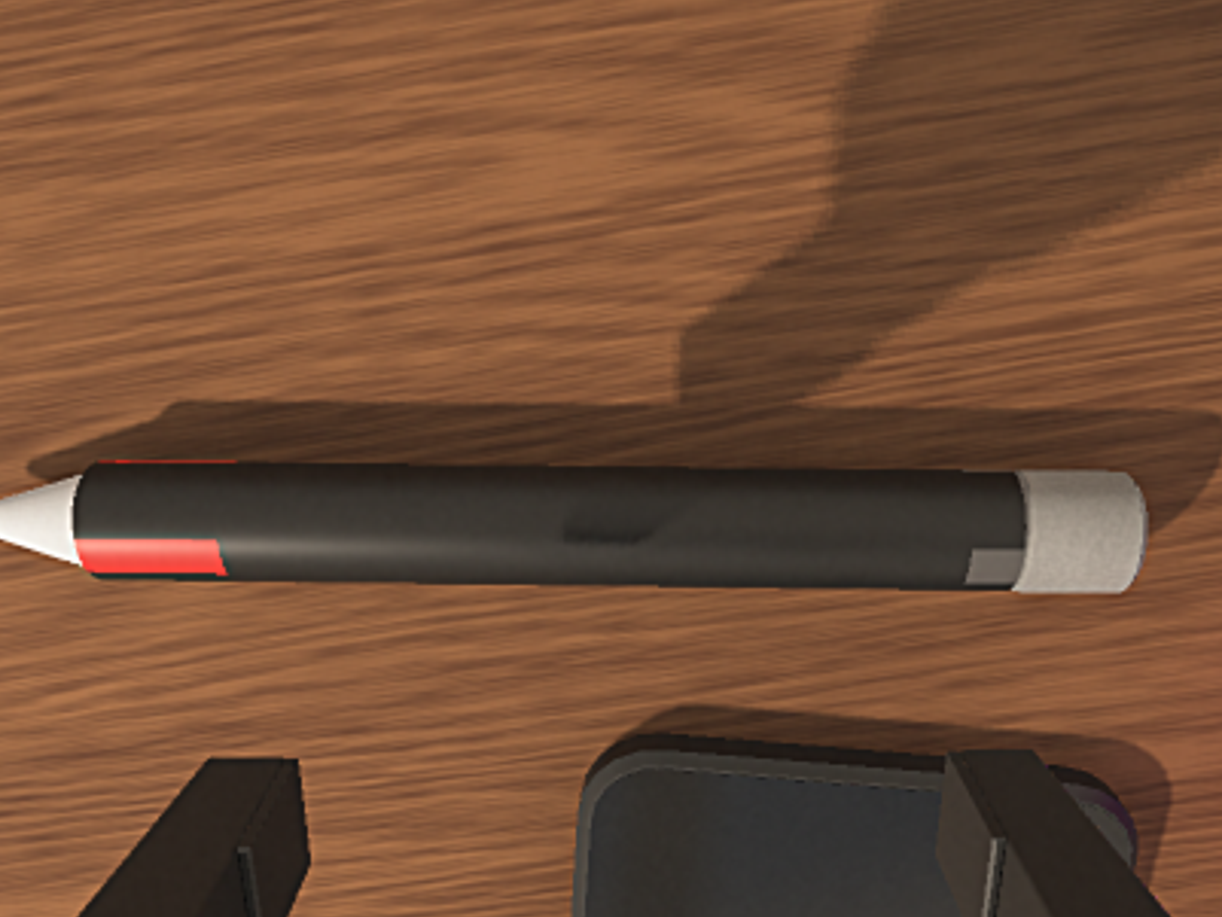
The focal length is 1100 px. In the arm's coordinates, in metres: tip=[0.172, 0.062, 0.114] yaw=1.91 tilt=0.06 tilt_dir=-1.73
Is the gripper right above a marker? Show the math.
Marker: pixel (586, 525)
Going straight down, the gripper lands at: (644, 622)
Offset right in the picture ≈ -0.006 m
Offset up in the picture ≈ 0.018 m
Picture right, in the arm's axes = (cos(yaw), sin(yaw)) = (cos(1.91), sin(1.91)) = (-0.333, 0.943)
Picture up, in the arm's axes = (-sin(yaw), cos(yaw)) = (-0.943, -0.333)
Move = offset right × picture right + offset up × picture up = -0.006 × (-0.333, 0.943) + 0.018 × (-0.943, -0.333) = (-0.015, -0.012) m
Goal = tip + move = (0.172, 0.062) + (-0.015, -0.012) = (0.157, 0.050) m
Distance to move = √((-0.015)² + (-0.012)²) = 0.019 m
Lined up (within 0.02 m)? 0.019 < 0.02, so yes
